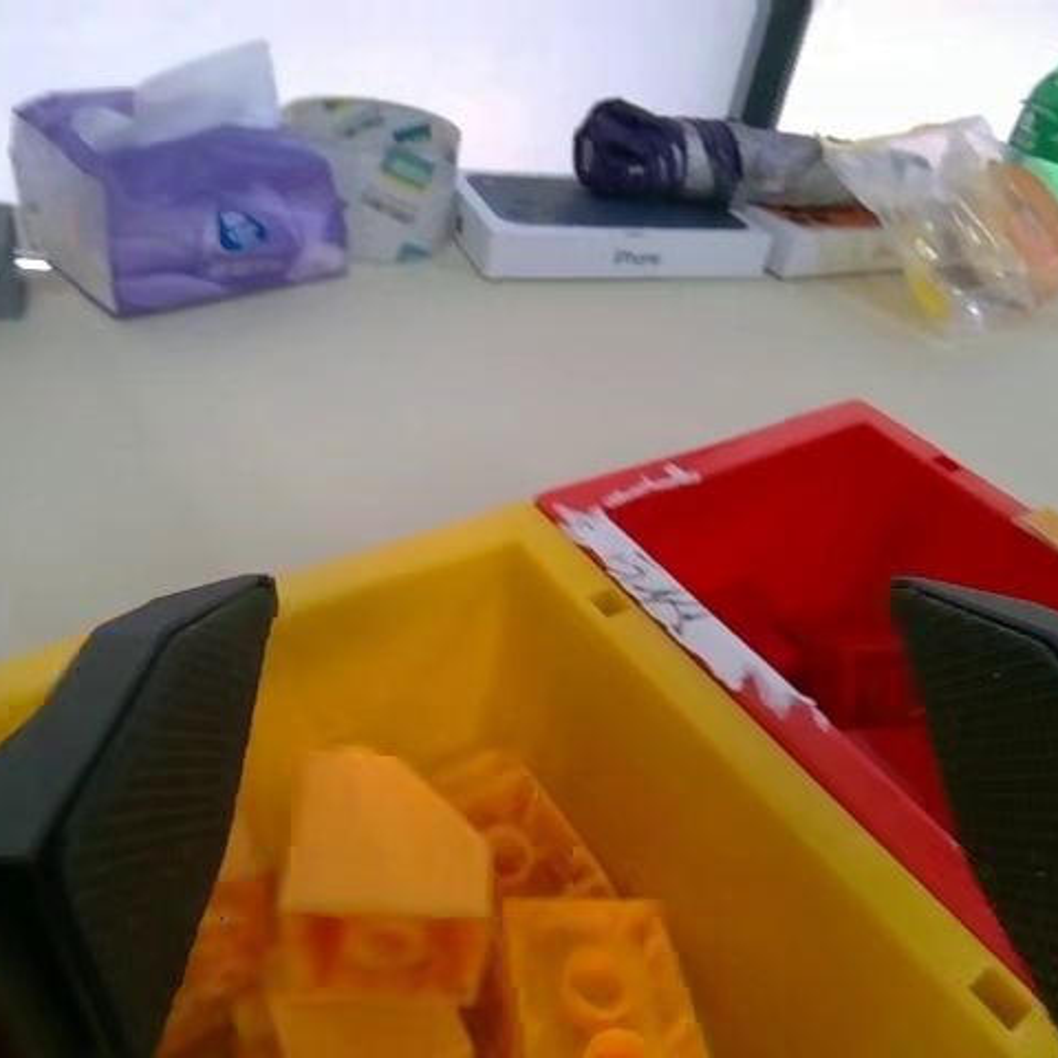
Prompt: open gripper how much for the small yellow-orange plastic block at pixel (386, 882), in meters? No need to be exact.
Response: 0.03 m.

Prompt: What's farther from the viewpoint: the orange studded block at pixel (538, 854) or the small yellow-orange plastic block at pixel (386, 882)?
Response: The orange studded block.

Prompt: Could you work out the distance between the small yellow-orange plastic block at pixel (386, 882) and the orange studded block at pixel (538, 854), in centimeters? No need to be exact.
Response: 6 cm.

